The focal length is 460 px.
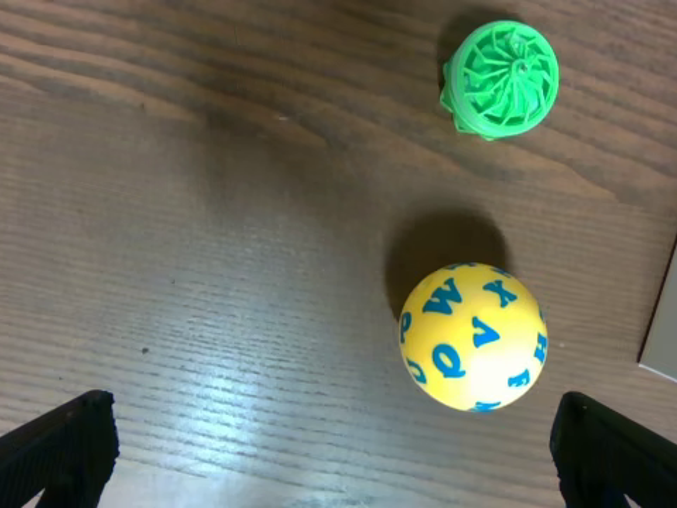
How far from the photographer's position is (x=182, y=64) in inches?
8.51

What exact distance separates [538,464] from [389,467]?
8.6 cm

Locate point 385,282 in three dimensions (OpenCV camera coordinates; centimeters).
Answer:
(2.4, 1.5, 23.9)

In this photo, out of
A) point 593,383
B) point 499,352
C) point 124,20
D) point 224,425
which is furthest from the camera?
point 593,383

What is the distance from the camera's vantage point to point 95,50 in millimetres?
211

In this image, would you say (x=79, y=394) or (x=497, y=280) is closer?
(x=497, y=280)

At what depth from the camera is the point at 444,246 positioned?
241 mm

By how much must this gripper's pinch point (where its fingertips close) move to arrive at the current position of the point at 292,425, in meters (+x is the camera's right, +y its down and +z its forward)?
(-0.021, 0.056, 0.145)

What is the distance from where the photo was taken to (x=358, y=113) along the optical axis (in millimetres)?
229

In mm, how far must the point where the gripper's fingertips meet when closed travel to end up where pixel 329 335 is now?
143

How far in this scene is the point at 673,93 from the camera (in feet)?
0.82

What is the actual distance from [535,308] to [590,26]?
0.16m

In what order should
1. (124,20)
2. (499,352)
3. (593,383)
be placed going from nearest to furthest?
(499,352) → (124,20) → (593,383)

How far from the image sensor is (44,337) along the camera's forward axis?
220 millimetres

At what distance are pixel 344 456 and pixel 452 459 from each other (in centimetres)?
6.0

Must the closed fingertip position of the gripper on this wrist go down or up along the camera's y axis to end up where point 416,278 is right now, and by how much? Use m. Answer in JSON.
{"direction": "up", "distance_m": 0.021}

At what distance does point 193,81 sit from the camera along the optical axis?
218mm

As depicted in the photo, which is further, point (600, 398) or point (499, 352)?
point (600, 398)

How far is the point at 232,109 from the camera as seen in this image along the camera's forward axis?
221mm

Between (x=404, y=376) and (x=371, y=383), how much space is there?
0.059ft

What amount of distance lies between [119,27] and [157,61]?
0.02 m

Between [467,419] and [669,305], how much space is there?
0.13 metres

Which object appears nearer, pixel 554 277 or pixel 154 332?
pixel 154 332

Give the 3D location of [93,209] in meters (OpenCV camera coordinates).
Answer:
(-0.118, -0.021, 0.218)

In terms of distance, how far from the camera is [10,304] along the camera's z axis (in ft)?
0.71

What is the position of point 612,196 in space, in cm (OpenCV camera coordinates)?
(14.9, -3.1, 25.0)

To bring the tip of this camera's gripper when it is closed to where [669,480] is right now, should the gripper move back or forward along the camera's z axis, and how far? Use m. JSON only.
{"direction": "back", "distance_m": 0.029}
